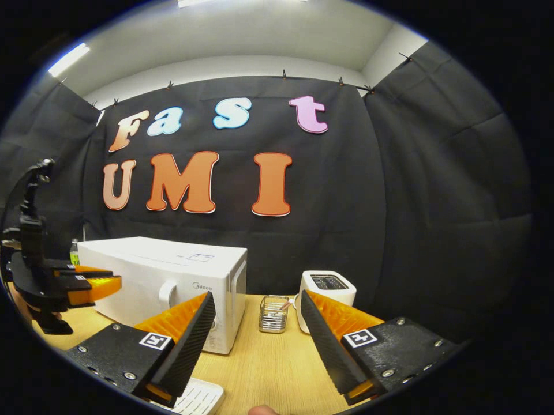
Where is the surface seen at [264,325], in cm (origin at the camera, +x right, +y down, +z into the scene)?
(-2.2, 33.3, 36.8)

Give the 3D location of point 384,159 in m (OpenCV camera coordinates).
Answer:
(0.530, -0.266, 0.762)

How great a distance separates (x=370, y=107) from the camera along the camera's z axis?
0.848m

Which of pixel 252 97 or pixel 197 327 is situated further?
pixel 252 97

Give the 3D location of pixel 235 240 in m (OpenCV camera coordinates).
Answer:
(-0.161, 0.144, 0.687)

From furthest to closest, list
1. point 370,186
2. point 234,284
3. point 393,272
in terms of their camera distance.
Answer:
point 370,186 > point 393,272 > point 234,284

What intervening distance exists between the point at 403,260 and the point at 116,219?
4.369 ft

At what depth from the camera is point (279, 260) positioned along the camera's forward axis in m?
0.685

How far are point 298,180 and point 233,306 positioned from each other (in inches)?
22.40

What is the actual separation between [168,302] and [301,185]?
63.6 cm

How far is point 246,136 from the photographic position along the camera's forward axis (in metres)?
0.730

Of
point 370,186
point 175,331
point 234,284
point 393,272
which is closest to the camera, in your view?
point 175,331

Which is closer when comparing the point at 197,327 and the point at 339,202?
the point at 197,327

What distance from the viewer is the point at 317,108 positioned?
30.55 inches

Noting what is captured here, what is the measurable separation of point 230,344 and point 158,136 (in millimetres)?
998

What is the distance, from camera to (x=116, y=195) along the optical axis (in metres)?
0.680

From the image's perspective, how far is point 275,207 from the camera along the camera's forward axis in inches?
27.76

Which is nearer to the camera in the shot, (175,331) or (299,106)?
(175,331)

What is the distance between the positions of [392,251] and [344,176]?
41.6 cm

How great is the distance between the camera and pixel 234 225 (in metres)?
0.692

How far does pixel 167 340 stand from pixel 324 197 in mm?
719

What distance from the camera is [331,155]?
29.31 inches

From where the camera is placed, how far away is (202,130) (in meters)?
0.729
